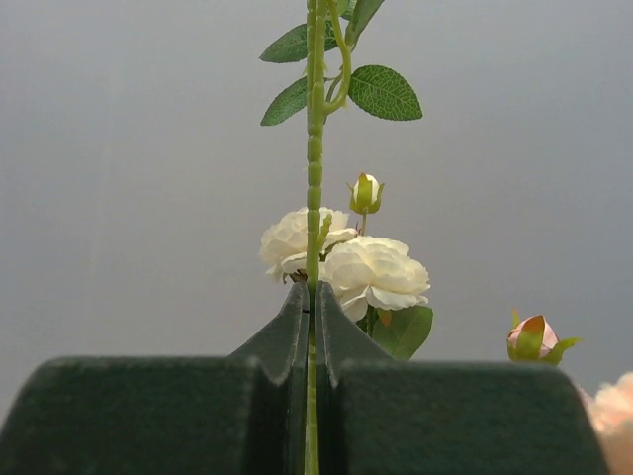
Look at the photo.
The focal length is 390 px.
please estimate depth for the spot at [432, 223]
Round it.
About 48 cm.
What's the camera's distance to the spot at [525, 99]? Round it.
Depth: 45 cm.
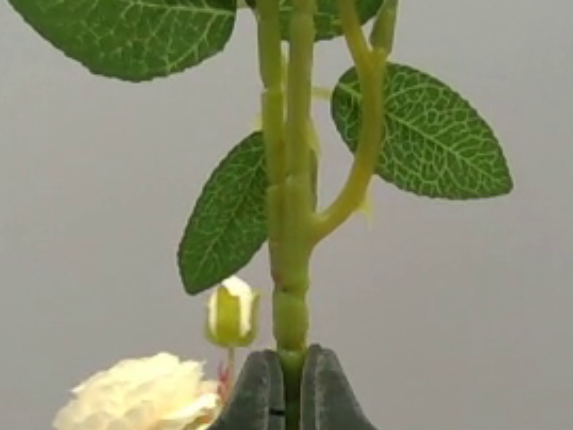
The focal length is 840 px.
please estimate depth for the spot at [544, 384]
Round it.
About 56 cm.
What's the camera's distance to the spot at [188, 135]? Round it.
Depth: 57 cm.
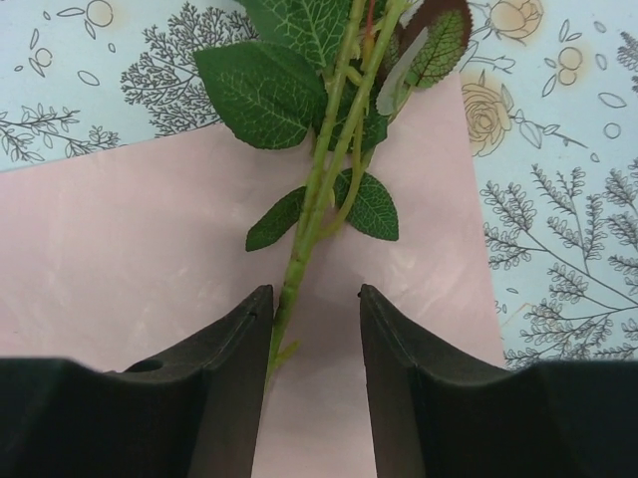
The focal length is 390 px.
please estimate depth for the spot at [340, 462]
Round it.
About 17 cm.
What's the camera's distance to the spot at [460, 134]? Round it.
Depth: 15 cm.
